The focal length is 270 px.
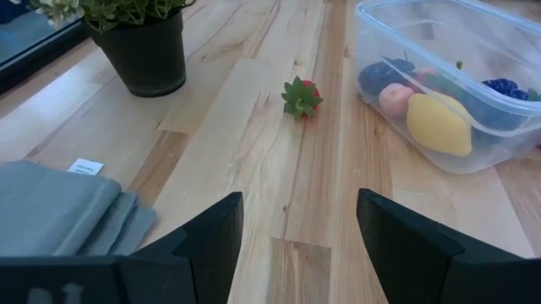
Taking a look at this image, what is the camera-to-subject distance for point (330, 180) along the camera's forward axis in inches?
8.61

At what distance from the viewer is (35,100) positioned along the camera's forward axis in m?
0.287

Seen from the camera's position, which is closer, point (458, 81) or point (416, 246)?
point (416, 246)

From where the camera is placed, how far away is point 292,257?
0.176m

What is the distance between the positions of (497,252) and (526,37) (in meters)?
0.258

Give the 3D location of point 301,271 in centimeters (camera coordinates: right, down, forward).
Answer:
(1.8, 7.3, 17.0)

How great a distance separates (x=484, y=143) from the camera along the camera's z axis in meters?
0.184

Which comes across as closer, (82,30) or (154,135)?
(154,135)

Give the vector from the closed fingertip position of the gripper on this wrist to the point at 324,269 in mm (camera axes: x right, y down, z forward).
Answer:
(22, 53, 61)

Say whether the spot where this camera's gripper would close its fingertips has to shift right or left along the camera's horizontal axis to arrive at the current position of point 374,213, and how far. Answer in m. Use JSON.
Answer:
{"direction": "right", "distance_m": 0.023}

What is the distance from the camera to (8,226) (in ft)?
0.549

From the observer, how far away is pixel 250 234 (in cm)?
18.7

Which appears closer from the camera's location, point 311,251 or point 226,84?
point 311,251

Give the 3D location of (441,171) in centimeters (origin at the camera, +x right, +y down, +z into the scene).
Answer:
(14.0, 1.3, 22.5)

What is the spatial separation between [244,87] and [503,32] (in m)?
0.245

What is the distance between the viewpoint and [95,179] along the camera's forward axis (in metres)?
0.187

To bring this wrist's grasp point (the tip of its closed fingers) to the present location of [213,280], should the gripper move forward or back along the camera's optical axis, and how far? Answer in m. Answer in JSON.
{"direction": "back", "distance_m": 0.039}

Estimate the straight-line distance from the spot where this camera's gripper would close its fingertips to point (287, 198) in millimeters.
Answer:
98

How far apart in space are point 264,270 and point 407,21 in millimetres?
273

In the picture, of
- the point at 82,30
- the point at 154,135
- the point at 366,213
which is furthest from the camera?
the point at 82,30

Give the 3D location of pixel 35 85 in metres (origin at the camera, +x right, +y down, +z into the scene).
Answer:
(-0.268, -0.078, 0.305)

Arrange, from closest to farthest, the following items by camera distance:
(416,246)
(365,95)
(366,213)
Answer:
(416,246)
(366,213)
(365,95)

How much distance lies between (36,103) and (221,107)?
0.195 meters

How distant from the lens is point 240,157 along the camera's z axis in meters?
0.234

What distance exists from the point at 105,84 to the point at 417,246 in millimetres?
346

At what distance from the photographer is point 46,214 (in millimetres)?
171

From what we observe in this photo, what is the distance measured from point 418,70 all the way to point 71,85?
35.1cm
